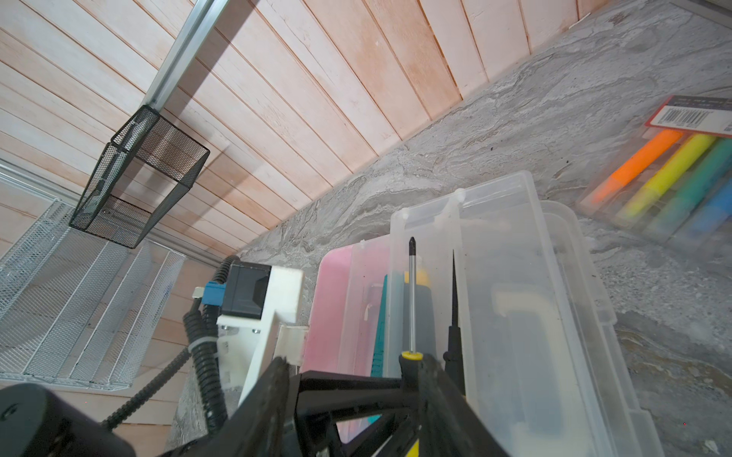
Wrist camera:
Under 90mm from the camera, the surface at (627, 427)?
Nope
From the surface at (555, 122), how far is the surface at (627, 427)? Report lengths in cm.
Roughly 31.4cm
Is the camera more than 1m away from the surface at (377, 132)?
Nope
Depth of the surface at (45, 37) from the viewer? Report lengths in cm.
Roughly 44.7cm
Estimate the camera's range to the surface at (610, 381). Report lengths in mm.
Roughly 211mm
